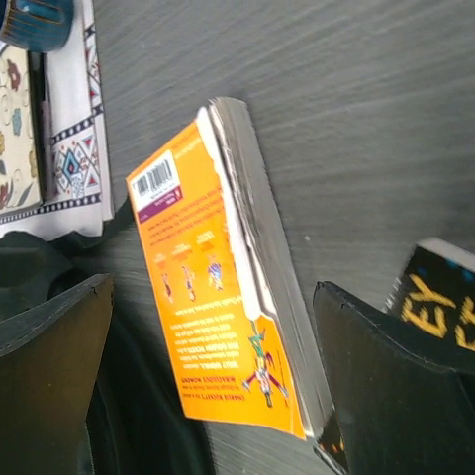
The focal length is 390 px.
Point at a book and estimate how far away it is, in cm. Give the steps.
Pixel: (247, 366)
Edge pixels: (182, 131), (263, 426)
Apparent span = sqrt((263 - 182)^2 + (426 - 131)^2) = 306 px
Physical span ≈ 19.4 cm
Depth = focal length * physical span / apparent span = 390 * 19.4 / 306 = 24.7 cm
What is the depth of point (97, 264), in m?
0.407
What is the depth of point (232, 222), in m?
0.223
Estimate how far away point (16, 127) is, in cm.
51.3
